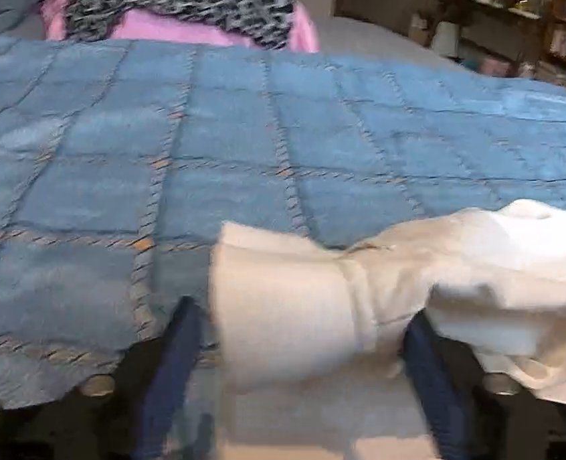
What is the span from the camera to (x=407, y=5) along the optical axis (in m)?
3.88

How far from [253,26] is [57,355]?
1087 mm

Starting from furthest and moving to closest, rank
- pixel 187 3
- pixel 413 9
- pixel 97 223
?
pixel 413 9, pixel 187 3, pixel 97 223

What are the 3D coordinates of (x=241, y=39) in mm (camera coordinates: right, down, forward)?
(-120, -534, 1071)

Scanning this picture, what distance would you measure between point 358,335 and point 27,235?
0.982ft

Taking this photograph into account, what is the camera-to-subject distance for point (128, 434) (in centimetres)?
6.5

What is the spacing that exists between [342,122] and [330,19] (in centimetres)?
263.5

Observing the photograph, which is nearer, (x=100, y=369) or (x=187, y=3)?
(x=100, y=369)

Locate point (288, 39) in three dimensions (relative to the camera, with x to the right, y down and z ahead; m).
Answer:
(0.014, -0.564, 1.134)

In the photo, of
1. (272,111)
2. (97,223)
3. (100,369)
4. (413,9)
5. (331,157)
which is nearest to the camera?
(100,369)

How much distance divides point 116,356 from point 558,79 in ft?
10.32

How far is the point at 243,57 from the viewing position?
0.74 meters

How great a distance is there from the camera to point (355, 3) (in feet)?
15.55

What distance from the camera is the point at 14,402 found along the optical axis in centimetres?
16.6

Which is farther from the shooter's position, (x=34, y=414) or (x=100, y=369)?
(x=100, y=369)

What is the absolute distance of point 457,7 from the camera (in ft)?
10.72

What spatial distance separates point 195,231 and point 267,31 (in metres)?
0.94

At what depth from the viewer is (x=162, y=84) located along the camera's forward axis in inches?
24.08

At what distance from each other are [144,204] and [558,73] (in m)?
3.05

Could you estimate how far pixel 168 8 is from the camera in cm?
98.9

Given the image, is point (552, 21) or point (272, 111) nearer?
point (272, 111)

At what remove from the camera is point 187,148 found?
453 mm

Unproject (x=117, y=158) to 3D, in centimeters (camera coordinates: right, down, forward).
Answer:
(-17.7, -7.4, 40.8)
